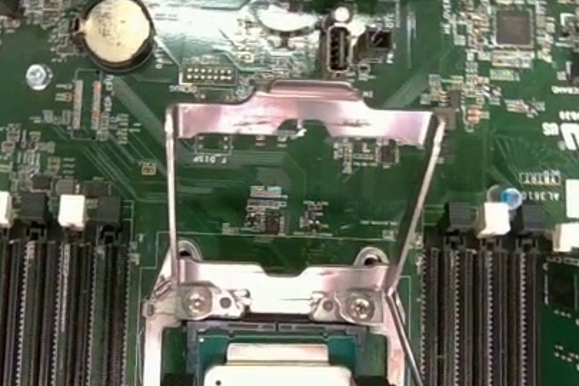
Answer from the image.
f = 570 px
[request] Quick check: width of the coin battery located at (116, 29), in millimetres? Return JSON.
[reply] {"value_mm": 22}
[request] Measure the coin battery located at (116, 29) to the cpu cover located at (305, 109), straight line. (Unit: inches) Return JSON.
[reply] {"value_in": 2.4}
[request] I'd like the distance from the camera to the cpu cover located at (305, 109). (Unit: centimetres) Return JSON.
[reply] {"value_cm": 16.6}
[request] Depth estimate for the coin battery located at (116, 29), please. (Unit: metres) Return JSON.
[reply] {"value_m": 0.169}
